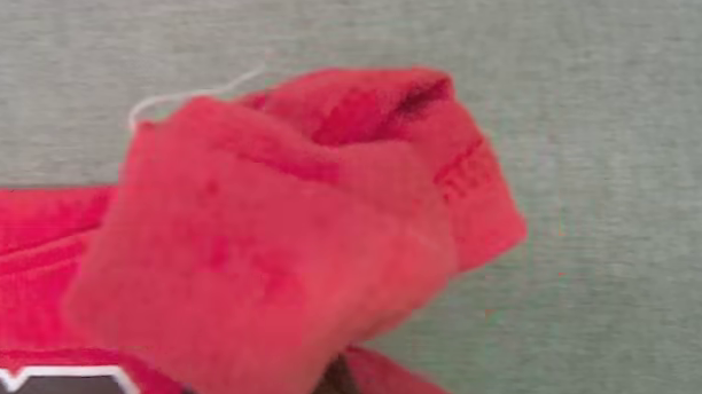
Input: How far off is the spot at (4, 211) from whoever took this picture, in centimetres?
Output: 15.3
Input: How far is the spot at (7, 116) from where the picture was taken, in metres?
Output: 0.164
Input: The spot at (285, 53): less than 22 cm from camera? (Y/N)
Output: Y.
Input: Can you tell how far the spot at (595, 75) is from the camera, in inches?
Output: 6.5
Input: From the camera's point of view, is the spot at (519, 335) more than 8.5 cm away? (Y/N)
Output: Y.
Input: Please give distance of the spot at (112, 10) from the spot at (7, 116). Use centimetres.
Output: 4.7
